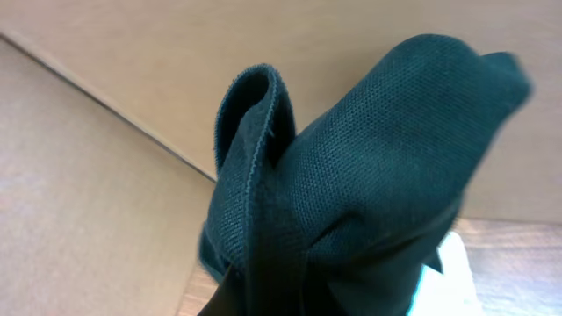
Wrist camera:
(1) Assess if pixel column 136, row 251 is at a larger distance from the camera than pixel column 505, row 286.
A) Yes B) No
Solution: A
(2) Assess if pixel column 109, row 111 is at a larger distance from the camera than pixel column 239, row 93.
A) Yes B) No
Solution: A
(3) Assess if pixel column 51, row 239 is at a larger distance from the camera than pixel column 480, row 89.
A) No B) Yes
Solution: B
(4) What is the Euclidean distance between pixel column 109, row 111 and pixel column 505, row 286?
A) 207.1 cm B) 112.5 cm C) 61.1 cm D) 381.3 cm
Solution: C
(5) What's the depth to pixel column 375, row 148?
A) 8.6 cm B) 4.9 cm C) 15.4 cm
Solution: A
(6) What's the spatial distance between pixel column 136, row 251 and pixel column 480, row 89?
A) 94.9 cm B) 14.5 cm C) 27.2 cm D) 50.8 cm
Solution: D
